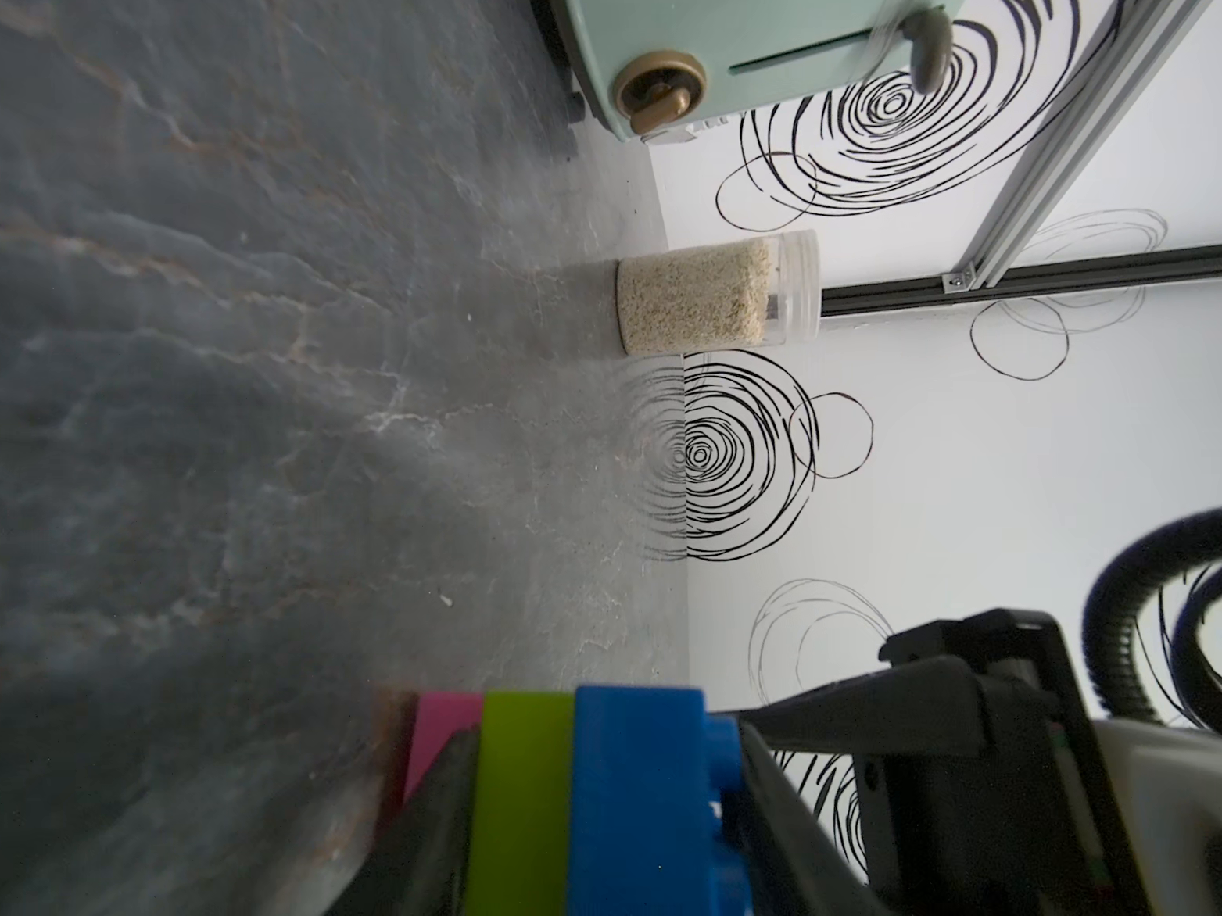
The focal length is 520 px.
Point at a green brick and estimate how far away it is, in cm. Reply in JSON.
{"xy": [520, 816], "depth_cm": 7.9}
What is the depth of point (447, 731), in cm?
10.9
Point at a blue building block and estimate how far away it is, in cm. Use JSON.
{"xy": [656, 764], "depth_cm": 7.2}
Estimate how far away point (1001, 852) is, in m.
0.120
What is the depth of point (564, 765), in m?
0.082
